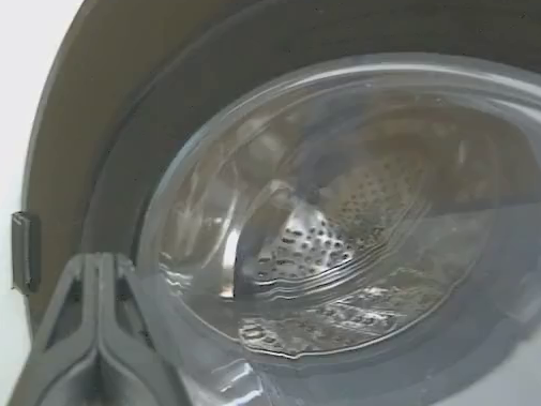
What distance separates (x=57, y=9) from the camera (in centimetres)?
33.0

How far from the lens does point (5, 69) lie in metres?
0.335

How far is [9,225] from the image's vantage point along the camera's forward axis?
0.365 m

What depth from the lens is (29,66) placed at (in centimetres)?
33.8

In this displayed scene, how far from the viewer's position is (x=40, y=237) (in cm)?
34.8

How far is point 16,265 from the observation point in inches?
13.70

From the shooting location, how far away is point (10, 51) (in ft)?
1.091
